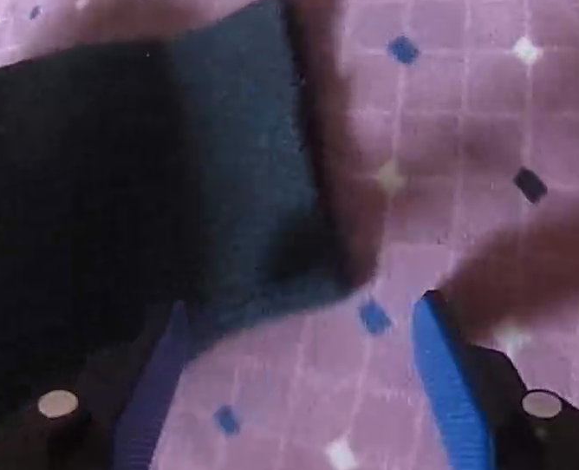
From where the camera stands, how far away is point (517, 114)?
0.103 meters

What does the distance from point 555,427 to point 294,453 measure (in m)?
0.060

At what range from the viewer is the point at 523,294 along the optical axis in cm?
9.7

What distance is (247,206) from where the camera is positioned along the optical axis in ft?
0.438

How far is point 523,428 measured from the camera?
0.071m

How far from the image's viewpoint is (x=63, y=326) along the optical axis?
0.127 meters

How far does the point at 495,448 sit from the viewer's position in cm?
6.8

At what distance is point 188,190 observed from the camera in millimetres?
140

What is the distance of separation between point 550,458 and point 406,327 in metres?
0.048

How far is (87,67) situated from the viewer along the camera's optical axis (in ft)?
0.474

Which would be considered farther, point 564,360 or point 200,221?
point 200,221

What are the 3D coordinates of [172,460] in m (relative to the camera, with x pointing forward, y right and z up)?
(0.123, -0.029, -0.057)

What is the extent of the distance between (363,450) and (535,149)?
0.234 feet

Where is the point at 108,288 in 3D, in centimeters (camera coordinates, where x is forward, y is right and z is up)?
(13.3, -4.7, -1.5)

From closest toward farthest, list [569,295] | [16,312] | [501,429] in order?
1. [501,429]
2. [569,295]
3. [16,312]

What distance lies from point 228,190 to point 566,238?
82 millimetres

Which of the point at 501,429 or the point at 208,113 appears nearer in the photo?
the point at 501,429

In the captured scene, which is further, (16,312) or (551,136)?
(16,312)

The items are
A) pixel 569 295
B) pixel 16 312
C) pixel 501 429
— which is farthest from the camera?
pixel 16 312

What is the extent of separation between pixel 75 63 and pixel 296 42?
0.066 metres

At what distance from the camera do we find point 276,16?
0.139m

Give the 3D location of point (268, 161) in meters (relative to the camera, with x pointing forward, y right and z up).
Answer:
(0.131, -0.005, 0.018)
